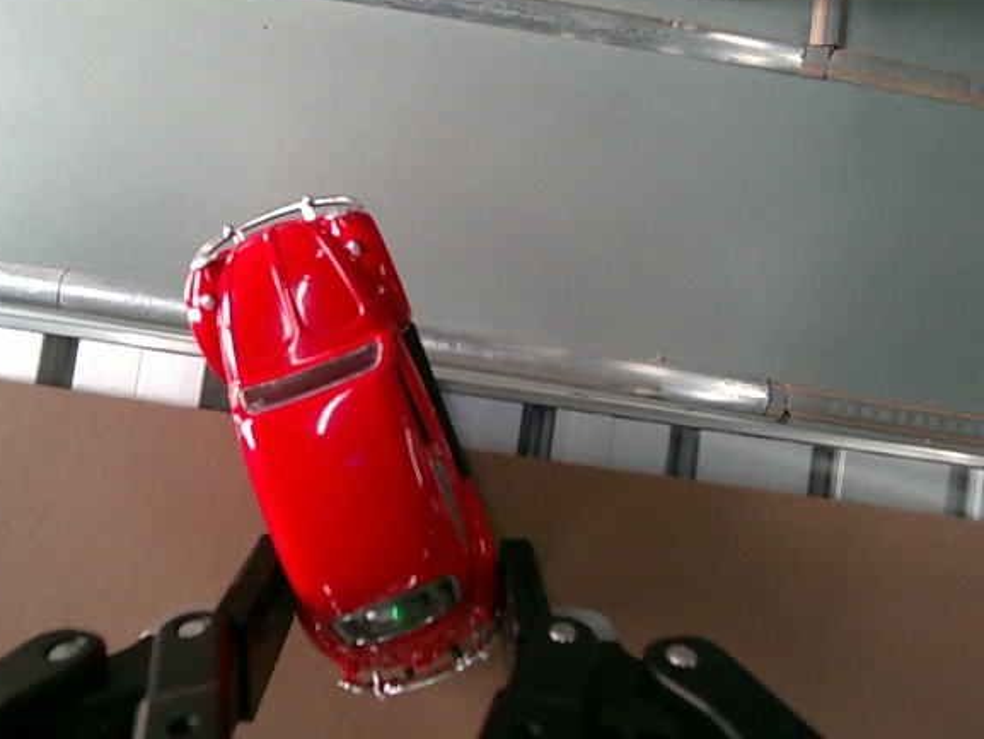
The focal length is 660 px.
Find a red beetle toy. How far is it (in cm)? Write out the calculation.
Pixel: (299, 313)
Endpoints: (252, 482), (444, 411)
Span in the image = sqrt((444 - 252)^2 + (482 - 411)^2) = 205 px
Real span: about 4.0 cm
Distance = focal length * real span / span in the image = 660 * 4.0 / 205 = 12.9 cm
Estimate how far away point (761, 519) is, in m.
0.172
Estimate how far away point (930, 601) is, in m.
0.175
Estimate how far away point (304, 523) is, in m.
0.125
